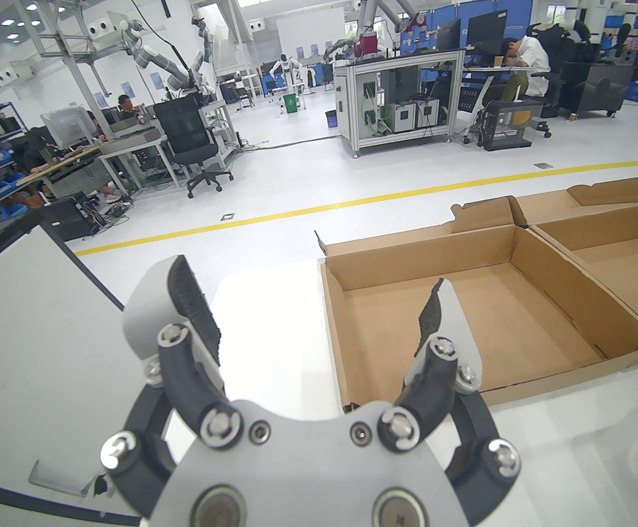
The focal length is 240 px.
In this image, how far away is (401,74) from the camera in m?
2.757

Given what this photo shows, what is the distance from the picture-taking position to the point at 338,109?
120.00 inches

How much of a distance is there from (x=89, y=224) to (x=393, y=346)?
3.499 meters

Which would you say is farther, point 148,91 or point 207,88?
point 148,91

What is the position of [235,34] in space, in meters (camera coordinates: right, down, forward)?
(-1.677, -5.104, 4.916)

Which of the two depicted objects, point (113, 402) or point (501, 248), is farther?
point (113, 402)

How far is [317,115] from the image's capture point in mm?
4688

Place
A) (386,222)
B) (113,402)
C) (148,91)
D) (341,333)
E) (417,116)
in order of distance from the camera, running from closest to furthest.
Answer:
(341,333), (113,402), (386,222), (417,116), (148,91)

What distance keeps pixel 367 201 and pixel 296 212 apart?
629mm

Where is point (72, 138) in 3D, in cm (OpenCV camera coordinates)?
(-305.4, -163.6, 279.5)

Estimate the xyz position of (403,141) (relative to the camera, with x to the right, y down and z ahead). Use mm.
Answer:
(1190, -1615, 3017)

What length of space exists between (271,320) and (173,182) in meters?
3.754

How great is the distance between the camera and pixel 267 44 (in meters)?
5.136

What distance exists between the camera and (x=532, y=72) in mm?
2288

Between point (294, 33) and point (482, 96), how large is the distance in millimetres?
4502

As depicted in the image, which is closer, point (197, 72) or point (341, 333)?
point (341, 333)

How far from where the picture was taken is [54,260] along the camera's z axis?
0.394 metres

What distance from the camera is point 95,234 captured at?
2580 millimetres

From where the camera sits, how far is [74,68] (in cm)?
256.9

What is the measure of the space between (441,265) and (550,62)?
12.845ft

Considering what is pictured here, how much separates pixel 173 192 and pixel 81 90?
172.5cm

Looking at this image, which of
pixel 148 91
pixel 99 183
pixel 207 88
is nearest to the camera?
pixel 99 183

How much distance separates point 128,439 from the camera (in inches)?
2.43
